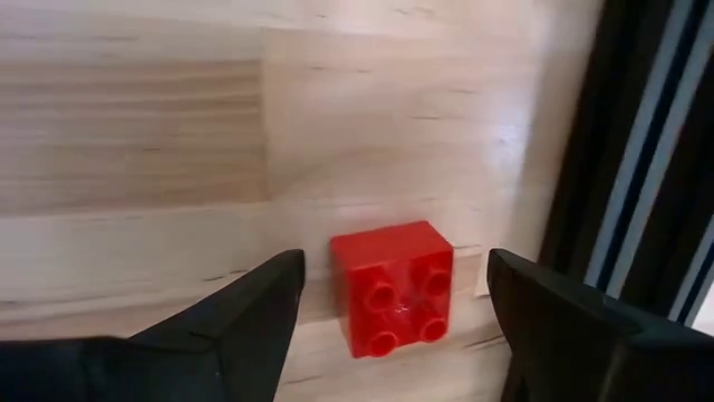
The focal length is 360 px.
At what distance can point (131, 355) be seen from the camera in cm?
4.0

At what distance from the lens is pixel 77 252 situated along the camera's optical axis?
94 millimetres

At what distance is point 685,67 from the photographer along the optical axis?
0.371 ft

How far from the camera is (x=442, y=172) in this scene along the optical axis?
0.389 feet

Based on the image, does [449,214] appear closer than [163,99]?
No

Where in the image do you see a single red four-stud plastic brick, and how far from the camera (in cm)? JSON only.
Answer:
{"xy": [393, 286], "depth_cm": 9.9}

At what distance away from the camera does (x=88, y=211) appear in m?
0.091

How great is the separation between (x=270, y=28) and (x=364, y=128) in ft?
0.117

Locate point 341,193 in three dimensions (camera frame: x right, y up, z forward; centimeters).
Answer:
(-0.7, 0.2, 11.1)

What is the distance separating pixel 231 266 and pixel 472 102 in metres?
0.089

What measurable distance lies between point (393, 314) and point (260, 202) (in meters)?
0.049

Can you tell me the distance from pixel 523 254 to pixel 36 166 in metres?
0.154

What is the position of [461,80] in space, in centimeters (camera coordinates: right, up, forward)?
(2.9, 3.6, 10.9)

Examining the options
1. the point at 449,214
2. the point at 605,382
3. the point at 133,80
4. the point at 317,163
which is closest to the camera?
the point at 605,382

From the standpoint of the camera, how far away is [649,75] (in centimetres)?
11.0

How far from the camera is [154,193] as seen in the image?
0.310 feet

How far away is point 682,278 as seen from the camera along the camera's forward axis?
0.150 meters

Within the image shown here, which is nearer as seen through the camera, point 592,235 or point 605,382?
point 605,382

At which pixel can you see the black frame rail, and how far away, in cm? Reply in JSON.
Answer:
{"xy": [636, 168], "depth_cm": 12.0}
